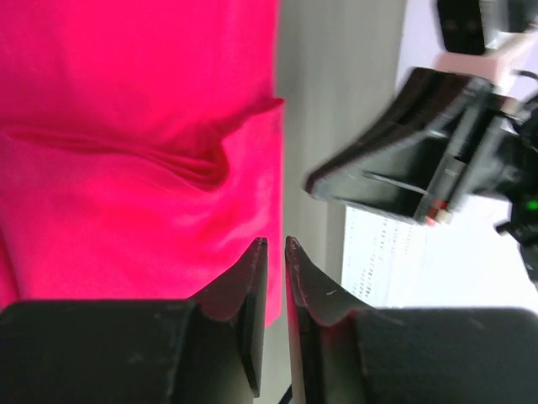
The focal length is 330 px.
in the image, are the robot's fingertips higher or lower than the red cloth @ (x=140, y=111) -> Lower
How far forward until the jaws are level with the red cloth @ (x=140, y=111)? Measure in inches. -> Approx. 2.8 inches
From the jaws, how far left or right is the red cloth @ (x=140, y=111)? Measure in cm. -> 7.4 centimetres left
